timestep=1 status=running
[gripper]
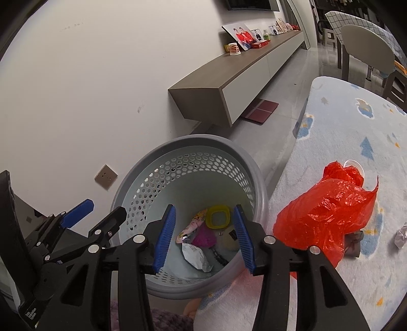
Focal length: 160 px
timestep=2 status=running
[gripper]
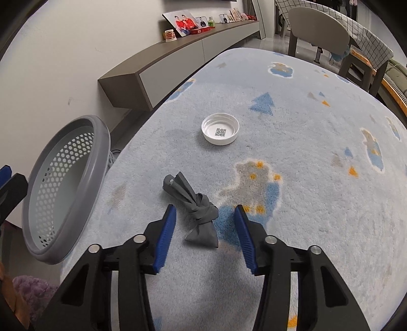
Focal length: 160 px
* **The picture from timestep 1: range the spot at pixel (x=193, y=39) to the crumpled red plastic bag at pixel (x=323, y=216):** 98.0 cm
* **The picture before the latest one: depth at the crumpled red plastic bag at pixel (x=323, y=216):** 7.4 cm
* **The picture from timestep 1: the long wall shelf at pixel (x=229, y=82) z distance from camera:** 54.5 cm
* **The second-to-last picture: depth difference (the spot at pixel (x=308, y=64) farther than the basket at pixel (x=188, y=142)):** 97.6 cm
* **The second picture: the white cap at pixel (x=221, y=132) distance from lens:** 16.7 cm
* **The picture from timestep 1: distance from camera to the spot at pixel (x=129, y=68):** 50.5 cm
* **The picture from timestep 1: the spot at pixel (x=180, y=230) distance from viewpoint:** 42.0 cm
